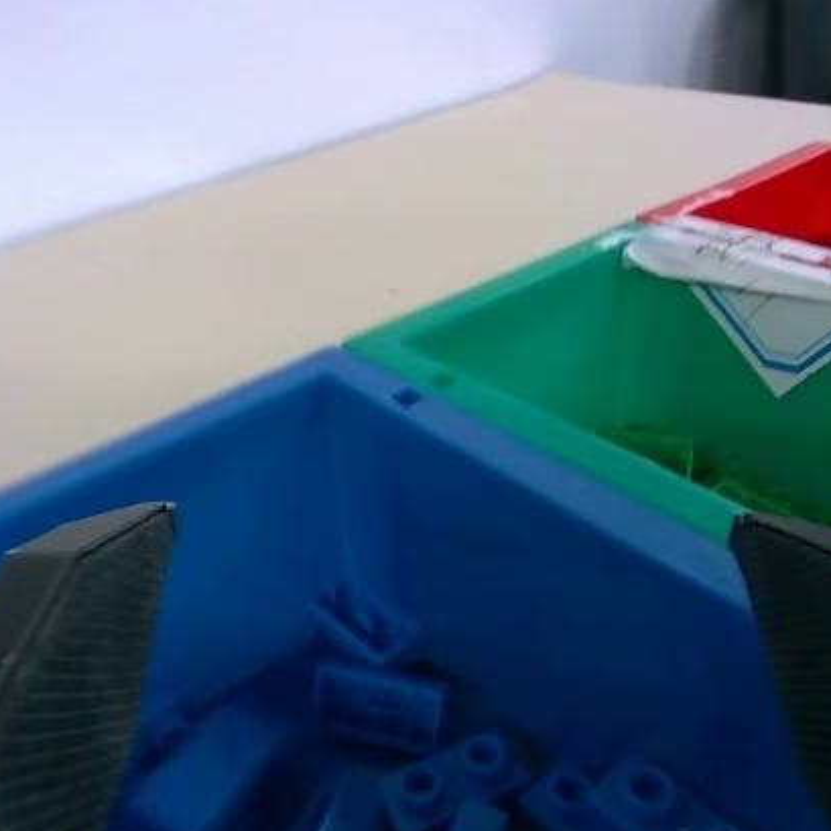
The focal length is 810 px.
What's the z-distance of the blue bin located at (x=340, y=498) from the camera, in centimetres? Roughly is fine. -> roughly 21 centimetres
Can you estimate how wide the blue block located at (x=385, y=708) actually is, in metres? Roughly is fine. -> roughly 0.02 metres
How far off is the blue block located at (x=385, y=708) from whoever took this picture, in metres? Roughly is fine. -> roughly 0.19 metres
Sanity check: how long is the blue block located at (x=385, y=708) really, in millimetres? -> roughly 32 millimetres
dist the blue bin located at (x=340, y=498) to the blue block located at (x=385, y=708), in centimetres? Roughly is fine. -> roughly 5 centimetres
